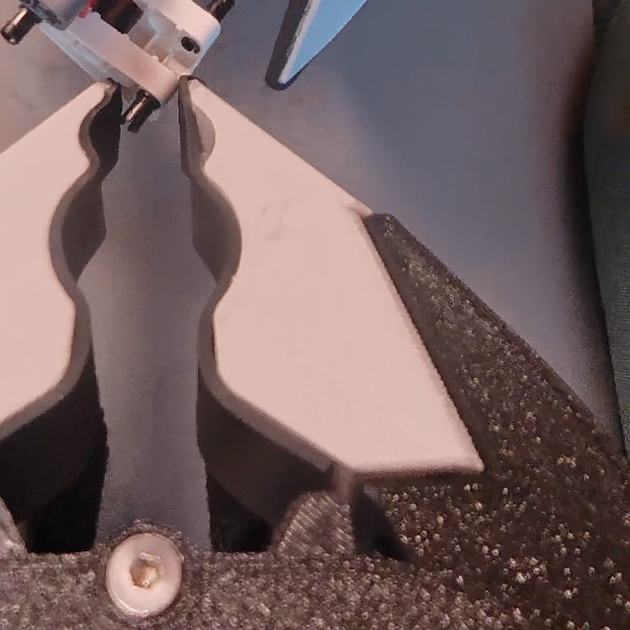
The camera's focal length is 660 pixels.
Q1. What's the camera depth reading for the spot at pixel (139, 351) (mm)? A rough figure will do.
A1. about 175 mm

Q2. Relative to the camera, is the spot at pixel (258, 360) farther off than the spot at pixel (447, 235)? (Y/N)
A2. N

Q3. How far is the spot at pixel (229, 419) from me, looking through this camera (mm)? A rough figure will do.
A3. about 76 mm

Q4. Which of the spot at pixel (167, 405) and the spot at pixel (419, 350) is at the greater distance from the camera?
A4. the spot at pixel (167, 405)

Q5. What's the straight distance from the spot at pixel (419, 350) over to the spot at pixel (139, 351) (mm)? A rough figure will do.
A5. about 108 mm

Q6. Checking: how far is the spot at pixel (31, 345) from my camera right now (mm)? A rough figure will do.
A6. about 74 mm

